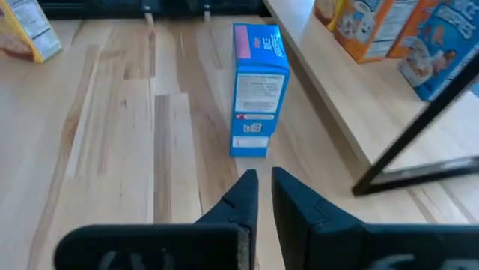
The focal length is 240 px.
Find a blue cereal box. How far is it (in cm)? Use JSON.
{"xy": [262, 73], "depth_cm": 19.0}
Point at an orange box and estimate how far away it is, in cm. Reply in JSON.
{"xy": [421, 12], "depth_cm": 29.6}
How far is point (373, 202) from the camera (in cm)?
25.4
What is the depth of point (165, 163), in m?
0.264
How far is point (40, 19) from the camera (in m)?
0.329
